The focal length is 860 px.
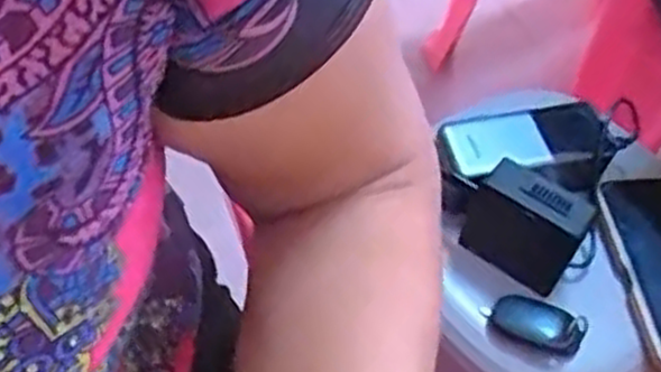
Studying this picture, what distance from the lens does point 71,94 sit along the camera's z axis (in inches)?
8.04

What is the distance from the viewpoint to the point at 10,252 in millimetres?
211

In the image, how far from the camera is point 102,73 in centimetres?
20.7

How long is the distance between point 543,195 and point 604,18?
373mm

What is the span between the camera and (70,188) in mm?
214

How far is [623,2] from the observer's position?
83.4 cm

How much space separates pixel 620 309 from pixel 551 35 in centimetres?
63.0

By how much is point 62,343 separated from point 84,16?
8.7cm

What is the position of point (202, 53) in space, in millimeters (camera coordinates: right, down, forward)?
(-34, -35, 230)

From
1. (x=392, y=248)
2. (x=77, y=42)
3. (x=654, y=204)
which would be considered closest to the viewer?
(x=77, y=42)

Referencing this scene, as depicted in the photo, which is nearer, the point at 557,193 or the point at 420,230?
the point at 420,230

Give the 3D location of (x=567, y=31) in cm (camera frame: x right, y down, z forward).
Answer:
(31.3, -20.3, 115.0)

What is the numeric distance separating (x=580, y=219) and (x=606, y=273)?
6.6cm

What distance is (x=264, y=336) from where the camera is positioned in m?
0.297

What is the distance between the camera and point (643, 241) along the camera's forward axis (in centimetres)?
63.5

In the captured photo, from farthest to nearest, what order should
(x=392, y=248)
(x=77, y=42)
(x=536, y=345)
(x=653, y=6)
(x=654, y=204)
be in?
(x=653, y=6)
(x=654, y=204)
(x=536, y=345)
(x=392, y=248)
(x=77, y=42)

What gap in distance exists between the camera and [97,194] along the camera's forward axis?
0.221m

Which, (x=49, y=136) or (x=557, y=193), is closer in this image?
(x=49, y=136)

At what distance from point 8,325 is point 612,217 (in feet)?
1.700

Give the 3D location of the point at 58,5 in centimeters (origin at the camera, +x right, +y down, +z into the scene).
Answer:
(-6.1, -4.1, 19.5)

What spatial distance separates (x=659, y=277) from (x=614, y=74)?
353 mm

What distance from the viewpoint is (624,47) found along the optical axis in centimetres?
87.5
